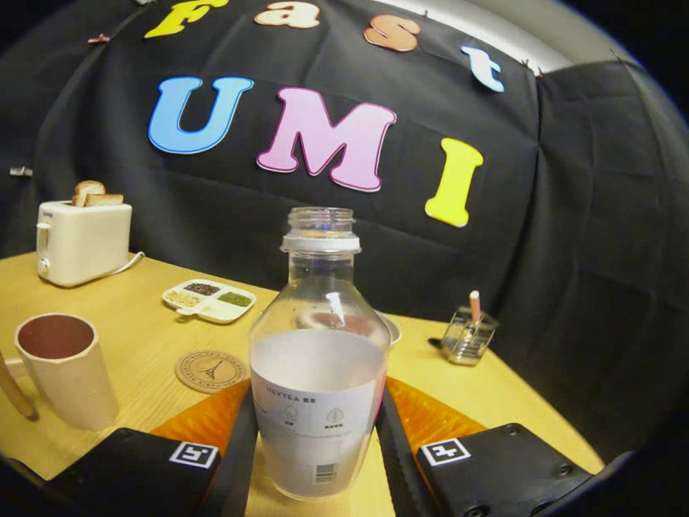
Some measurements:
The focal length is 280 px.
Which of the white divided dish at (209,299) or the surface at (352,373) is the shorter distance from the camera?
the surface at (352,373)
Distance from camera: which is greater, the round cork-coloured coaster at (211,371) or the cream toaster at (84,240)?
the cream toaster
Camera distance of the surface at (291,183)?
0.690 metres
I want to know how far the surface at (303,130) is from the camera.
0.664 metres
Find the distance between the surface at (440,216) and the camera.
0.760 metres
